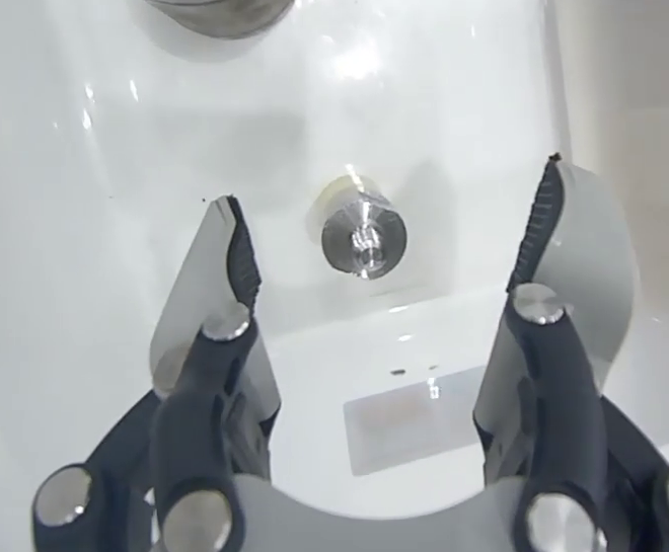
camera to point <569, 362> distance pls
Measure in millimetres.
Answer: 78 millimetres
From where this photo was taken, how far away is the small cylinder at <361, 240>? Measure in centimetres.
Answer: 13.9 centimetres
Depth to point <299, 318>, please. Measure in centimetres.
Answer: 19.5 centimetres
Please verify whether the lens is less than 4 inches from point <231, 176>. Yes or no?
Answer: no
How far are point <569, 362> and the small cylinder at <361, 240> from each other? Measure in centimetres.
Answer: 7.3 centimetres
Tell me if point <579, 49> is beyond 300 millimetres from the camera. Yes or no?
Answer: no
